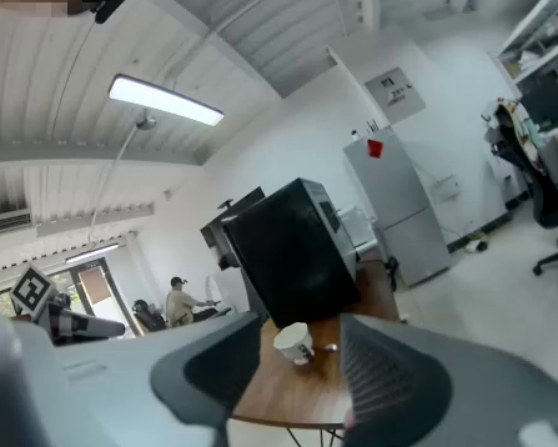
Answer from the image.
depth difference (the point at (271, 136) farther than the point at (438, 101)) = 1.04 meters
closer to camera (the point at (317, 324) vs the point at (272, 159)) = the point at (317, 324)
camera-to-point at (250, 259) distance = 0.69 meters
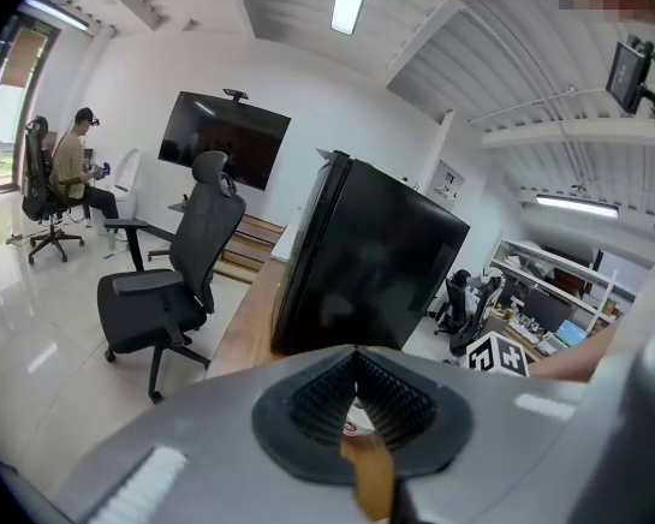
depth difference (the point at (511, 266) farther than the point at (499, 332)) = 1.12 meters
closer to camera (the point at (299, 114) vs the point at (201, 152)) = the point at (201, 152)
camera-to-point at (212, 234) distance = 0.73 meters
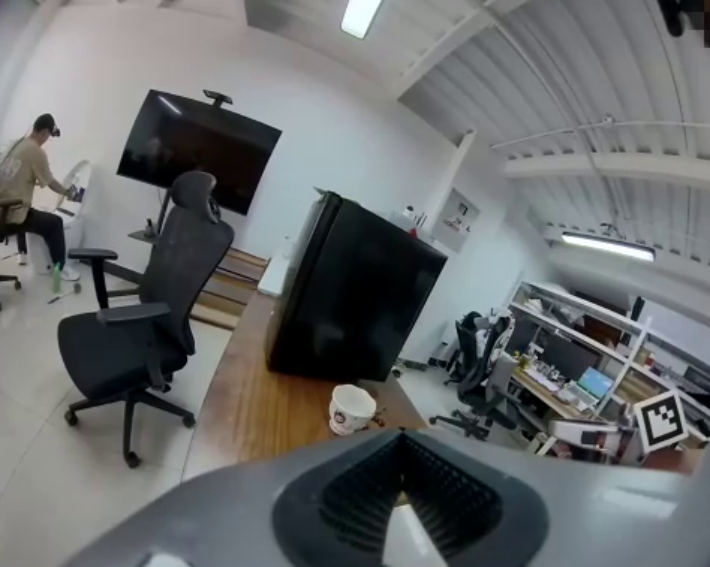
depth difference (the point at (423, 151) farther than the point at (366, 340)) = 1.59 meters
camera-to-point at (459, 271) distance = 2.50 meters
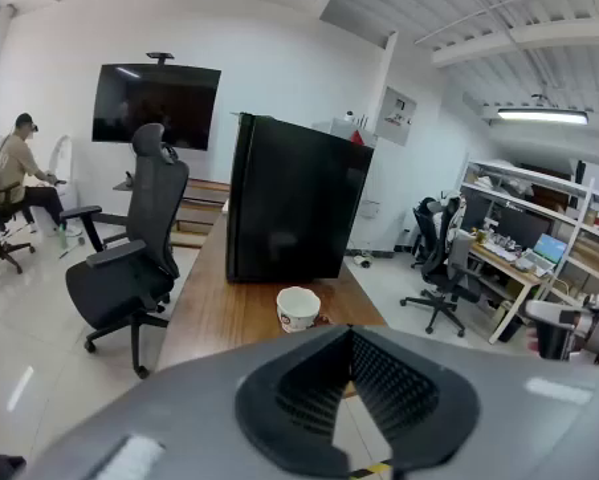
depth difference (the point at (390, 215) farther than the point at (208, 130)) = 0.83 meters
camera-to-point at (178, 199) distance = 0.87 meters
